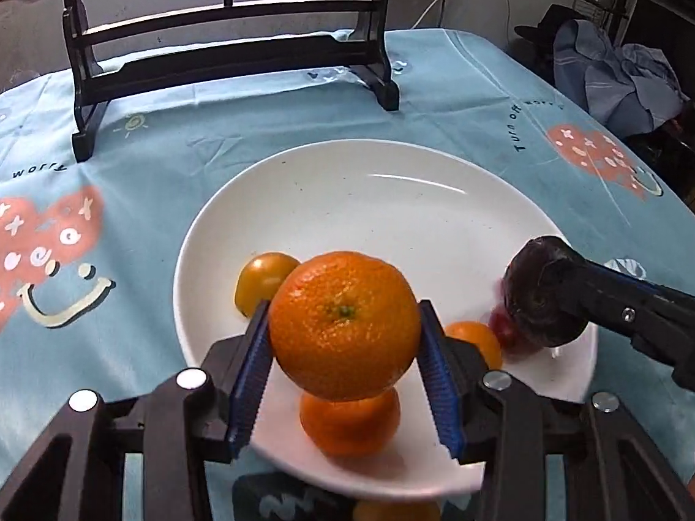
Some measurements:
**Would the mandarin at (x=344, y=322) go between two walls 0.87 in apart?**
no

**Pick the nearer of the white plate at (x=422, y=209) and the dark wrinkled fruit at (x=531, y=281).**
the dark wrinkled fruit

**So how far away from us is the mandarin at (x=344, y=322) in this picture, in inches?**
3.7 in

